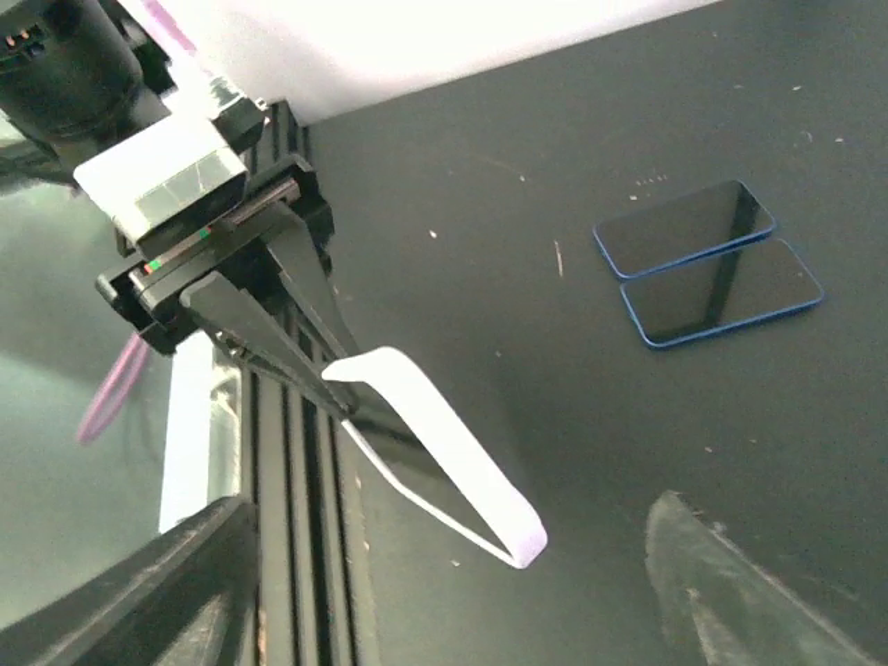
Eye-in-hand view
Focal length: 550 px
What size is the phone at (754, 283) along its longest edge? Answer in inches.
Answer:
6.0in
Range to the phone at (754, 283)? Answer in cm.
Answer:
45.6cm
